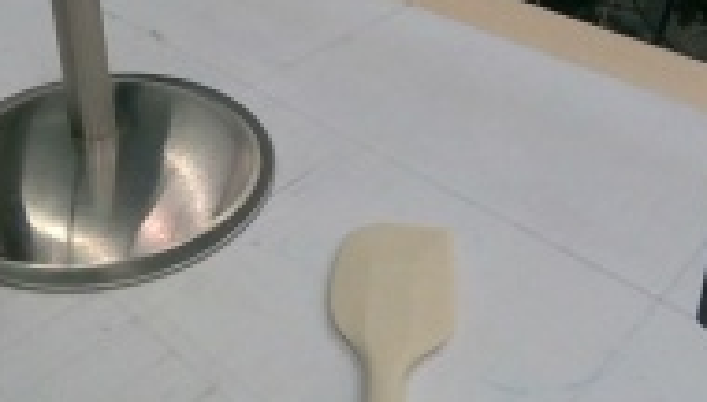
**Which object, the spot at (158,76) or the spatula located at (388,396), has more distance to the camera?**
spot at (158,76)

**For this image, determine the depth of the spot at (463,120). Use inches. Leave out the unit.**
14.7

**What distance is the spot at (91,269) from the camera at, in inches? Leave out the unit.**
10.8

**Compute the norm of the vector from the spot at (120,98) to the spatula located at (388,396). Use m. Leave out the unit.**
0.191

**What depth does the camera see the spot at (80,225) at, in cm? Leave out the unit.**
28.9

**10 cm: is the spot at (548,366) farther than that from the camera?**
Yes

